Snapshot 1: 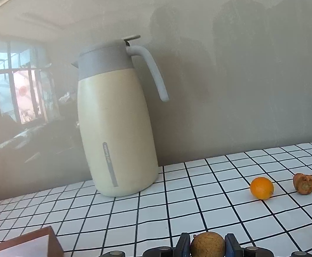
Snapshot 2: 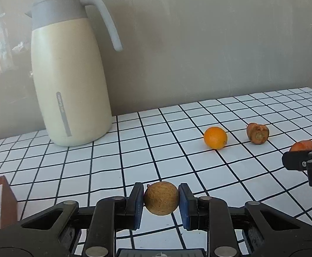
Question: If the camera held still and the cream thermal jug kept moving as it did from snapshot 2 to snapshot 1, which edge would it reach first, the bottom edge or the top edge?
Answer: the bottom edge

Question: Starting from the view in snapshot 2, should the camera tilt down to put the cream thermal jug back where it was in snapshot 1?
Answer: no

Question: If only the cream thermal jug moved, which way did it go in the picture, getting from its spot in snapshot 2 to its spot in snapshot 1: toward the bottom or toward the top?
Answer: toward the bottom

